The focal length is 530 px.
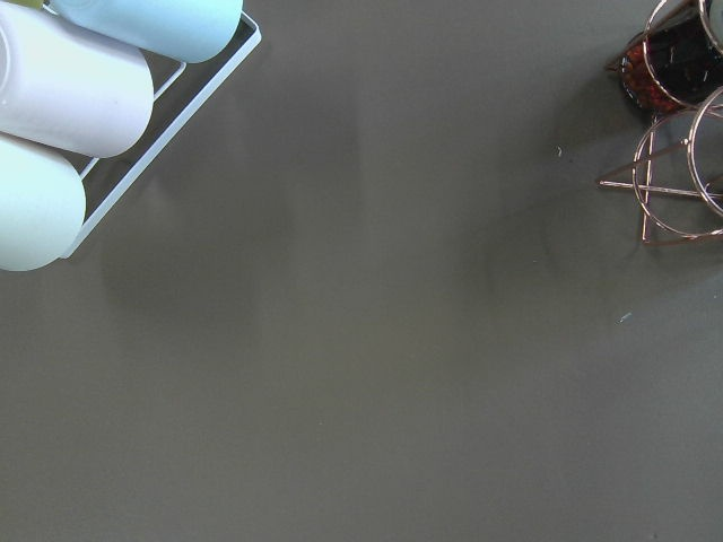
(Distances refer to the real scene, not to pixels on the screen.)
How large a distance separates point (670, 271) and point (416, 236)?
20.0 centimetres

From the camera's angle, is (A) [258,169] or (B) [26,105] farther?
(A) [258,169]

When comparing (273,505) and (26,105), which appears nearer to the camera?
(26,105)

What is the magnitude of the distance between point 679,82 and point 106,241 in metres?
0.416

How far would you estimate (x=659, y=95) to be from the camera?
0.365m

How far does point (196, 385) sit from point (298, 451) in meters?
0.091

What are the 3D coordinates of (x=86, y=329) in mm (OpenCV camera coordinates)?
(-206, 41, 392)

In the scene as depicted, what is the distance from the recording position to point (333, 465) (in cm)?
39.4

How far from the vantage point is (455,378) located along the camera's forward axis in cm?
40.0

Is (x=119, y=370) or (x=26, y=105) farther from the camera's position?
(x=119, y=370)

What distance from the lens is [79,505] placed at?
387 mm

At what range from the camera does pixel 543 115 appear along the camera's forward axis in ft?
1.339

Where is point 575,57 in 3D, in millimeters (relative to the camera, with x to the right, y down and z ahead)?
(167, -170, 410)

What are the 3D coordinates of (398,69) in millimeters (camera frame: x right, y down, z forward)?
(28, -158, 405)

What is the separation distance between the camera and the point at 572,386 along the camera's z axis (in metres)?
0.403

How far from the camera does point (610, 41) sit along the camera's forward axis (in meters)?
0.411

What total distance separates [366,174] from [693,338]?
0.930 ft

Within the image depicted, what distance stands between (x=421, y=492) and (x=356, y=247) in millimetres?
191

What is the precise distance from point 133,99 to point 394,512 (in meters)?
0.332

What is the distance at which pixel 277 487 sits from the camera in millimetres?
392

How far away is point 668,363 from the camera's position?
15.97 inches
